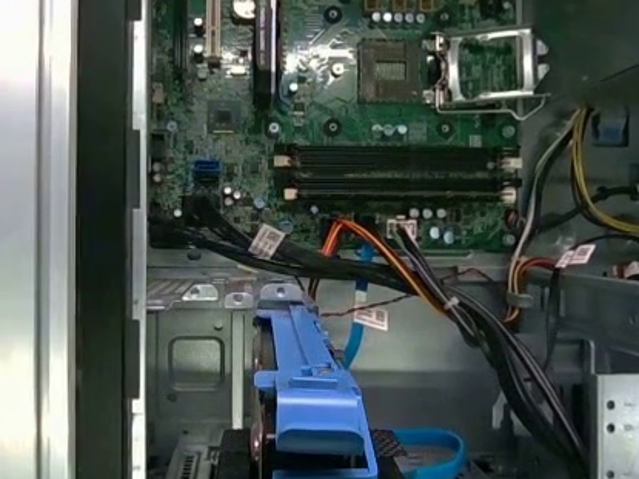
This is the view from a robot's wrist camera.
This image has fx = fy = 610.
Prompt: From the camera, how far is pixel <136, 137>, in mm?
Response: 239 mm.

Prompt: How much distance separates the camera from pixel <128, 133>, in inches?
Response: 9 in.

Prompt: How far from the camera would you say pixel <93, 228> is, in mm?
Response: 232 mm.

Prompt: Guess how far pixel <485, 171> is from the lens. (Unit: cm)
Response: 41 cm.

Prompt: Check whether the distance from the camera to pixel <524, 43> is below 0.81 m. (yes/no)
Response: Yes.

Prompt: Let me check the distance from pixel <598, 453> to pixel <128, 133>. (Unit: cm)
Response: 24 cm.

